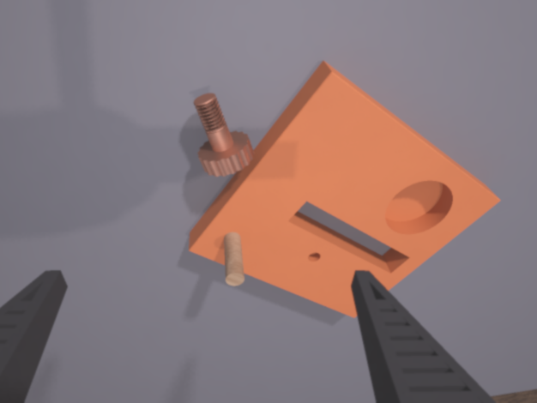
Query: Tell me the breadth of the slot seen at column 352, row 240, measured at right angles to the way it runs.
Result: 0.7 in
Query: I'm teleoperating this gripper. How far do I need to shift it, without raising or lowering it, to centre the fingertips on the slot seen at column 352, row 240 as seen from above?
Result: 4.6 in
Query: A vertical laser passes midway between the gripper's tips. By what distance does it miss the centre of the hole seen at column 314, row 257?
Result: 4.3 in
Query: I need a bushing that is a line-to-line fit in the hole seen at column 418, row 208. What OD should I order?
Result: 1.7 in
